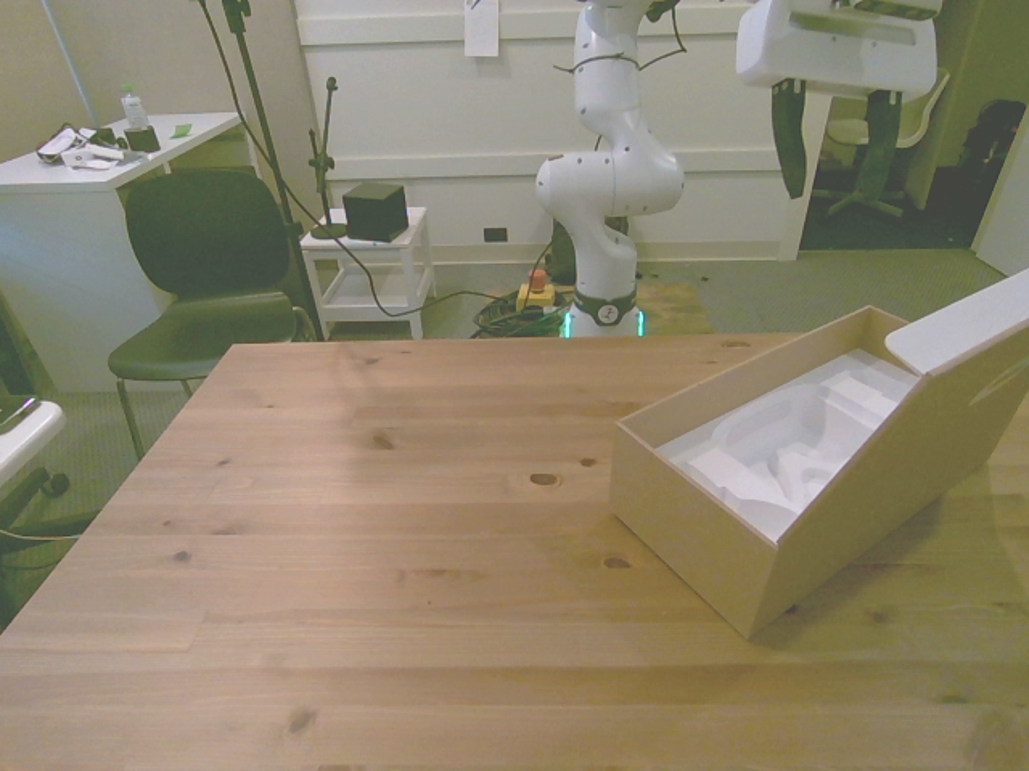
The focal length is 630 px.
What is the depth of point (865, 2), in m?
0.551
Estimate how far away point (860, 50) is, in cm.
57.0
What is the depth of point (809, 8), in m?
0.550
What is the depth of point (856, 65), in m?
0.570
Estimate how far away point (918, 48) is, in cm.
58.7
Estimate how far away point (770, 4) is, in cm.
53.6
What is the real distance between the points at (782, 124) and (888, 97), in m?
0.109
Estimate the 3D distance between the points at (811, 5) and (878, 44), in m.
0.080
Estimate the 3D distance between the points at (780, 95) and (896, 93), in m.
0.122
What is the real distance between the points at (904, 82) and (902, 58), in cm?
2.1
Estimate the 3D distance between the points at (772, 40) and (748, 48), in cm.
2.2
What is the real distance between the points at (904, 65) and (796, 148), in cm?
13.5
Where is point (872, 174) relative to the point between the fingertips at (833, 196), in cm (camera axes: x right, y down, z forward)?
3.9, -2.3, 0.5
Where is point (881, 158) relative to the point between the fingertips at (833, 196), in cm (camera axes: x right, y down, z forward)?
4.4, -3.6, -0.3
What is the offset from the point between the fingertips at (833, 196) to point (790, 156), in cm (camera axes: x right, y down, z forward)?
-5.0, -3.1, -2.1
